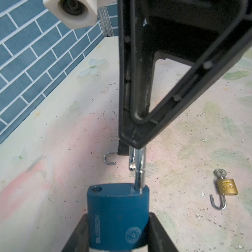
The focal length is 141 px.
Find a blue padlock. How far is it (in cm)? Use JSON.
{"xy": [118, 209], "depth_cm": 7.0}
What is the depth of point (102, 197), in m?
0.071
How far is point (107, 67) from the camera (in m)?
0.497
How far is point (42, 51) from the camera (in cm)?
48.3
